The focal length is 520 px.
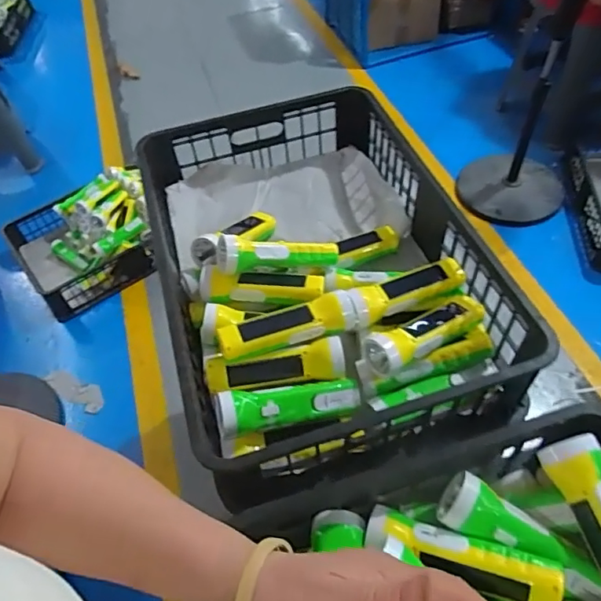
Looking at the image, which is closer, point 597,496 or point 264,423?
point 597,496

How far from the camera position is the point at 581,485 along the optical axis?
1.525ft

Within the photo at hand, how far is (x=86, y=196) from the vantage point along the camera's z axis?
179.8 cm

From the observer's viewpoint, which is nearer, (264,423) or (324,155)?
(264,423)

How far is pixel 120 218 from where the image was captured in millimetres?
1782

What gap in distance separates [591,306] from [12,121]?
2.389 meters

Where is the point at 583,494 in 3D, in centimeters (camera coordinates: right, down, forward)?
(25.5, 17.5, 46.5)

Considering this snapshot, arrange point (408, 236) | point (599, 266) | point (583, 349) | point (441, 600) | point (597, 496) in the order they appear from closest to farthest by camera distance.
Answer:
point (441, 600) → point (597, 496) → point (408, 236) → point (583, 349) → point (599, 266)

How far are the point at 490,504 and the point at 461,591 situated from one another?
0.259m

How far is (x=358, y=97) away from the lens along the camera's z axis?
90.2 centimetres

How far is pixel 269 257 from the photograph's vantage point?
71.6 centimetres

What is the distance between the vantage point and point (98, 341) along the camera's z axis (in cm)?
176.3

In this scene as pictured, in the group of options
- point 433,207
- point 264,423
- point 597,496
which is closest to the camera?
point 597,496

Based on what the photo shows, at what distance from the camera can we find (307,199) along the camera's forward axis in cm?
95.1

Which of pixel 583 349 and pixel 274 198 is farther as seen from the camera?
pixel 583 349

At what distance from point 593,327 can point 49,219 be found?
1.974 m

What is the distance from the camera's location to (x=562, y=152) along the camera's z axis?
2118 millimetres

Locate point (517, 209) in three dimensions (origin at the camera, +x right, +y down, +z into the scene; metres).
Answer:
(0.815, -0.342, 1.935)

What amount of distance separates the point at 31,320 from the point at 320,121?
1.394 meters

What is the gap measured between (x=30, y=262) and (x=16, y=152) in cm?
67.8

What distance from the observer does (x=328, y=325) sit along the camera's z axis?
0.654 metres

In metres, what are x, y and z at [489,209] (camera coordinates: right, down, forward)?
(0.714, -0.345, 1.950)

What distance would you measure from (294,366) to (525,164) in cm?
174.6
